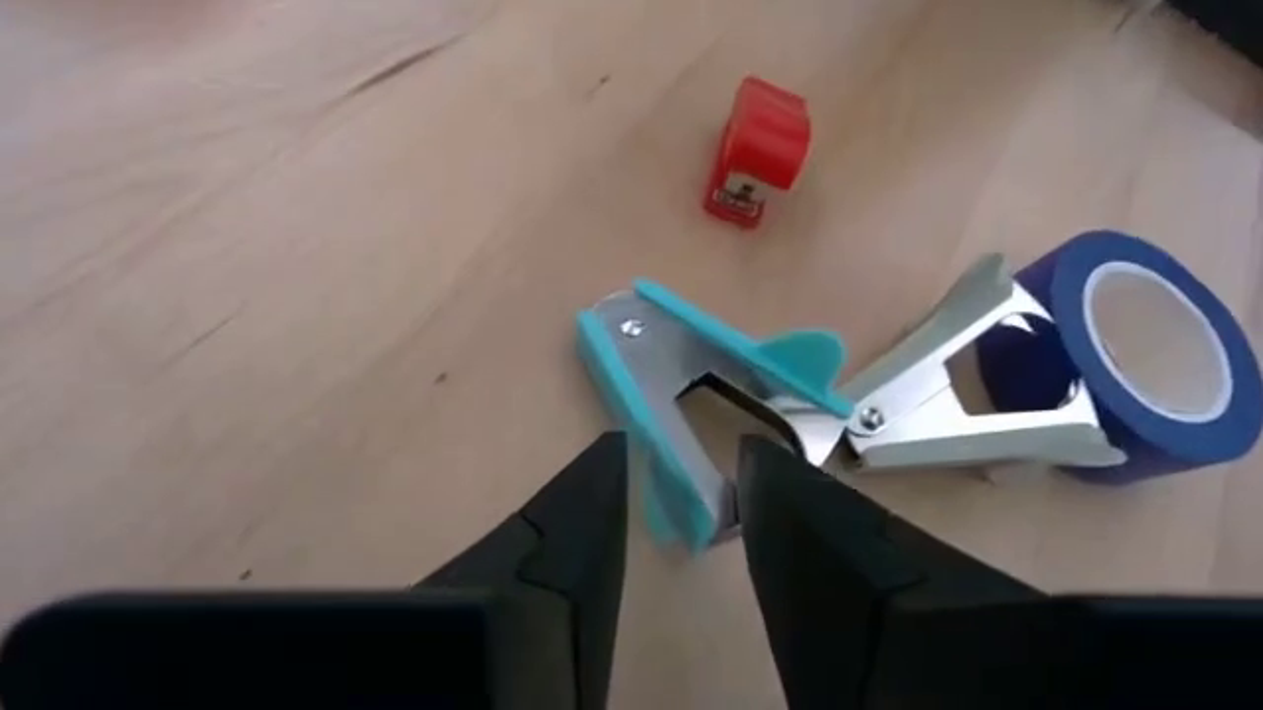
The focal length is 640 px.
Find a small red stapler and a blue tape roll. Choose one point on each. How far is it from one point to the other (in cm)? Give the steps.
Small red stapler: at (754, 142), depth ≈ 15.0 cm
Blue tape roll: at (1143, 371), depth ≈ 15.0 cm
Difference across the image ≈ 10.7 cm
Depth difference = 15.0 - 15.0 = 0.0 cm
Distance = sqrt(difference across the image^2 + depth difference^2) = sqrt(10.7^2 + 0.0^2) = 10.7 cm
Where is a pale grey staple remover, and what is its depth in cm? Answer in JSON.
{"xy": [946, 397], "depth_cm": 13.8}
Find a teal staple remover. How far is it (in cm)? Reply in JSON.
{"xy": [671, 484], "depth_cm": 11.3}
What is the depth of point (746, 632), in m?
0.123
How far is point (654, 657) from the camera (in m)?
0.116
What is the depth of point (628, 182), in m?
0.160
